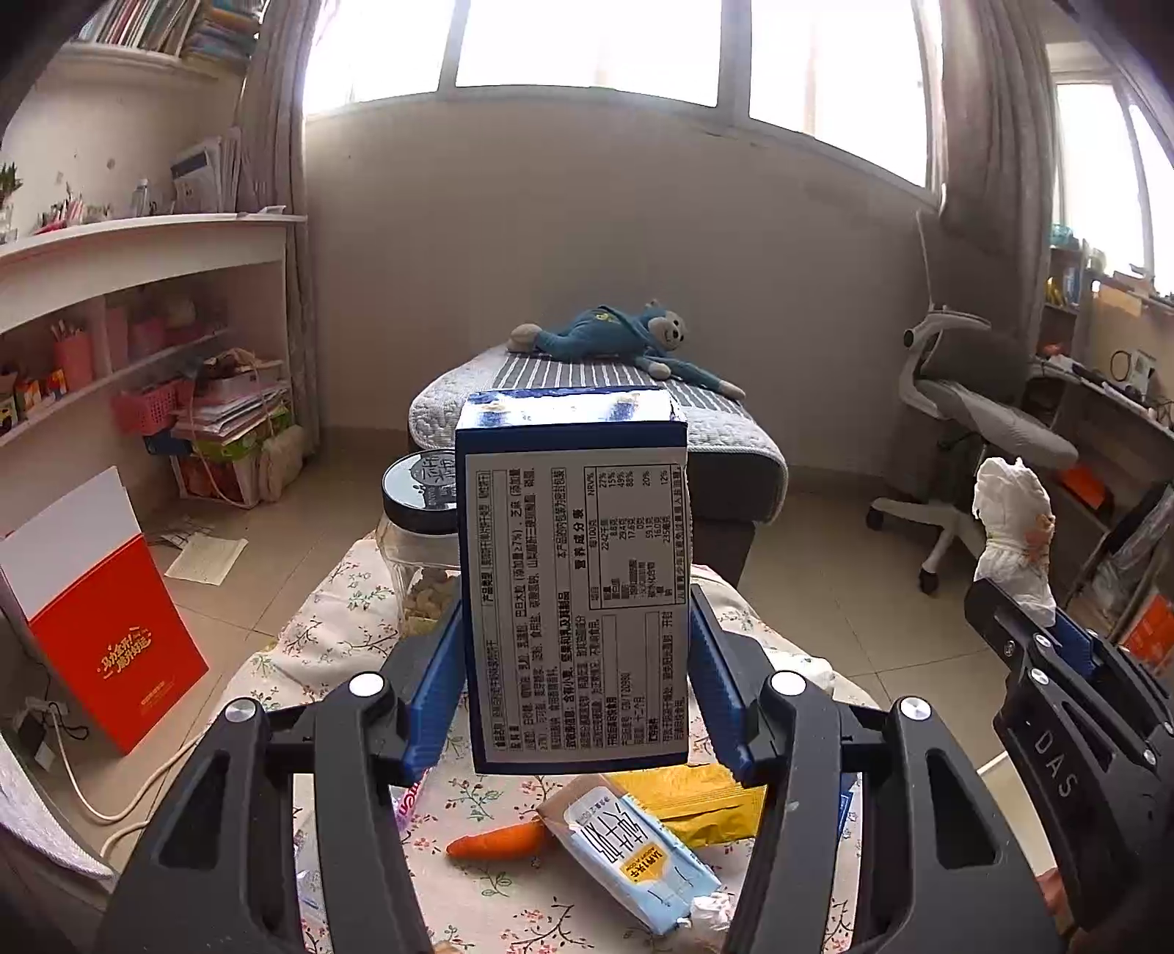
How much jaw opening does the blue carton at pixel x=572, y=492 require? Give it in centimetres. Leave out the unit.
5.4

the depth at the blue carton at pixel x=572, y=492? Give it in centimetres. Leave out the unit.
10.5

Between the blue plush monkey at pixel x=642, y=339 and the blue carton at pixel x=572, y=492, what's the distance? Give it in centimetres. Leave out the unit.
85.1

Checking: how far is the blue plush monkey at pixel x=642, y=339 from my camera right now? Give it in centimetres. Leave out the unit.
88.9

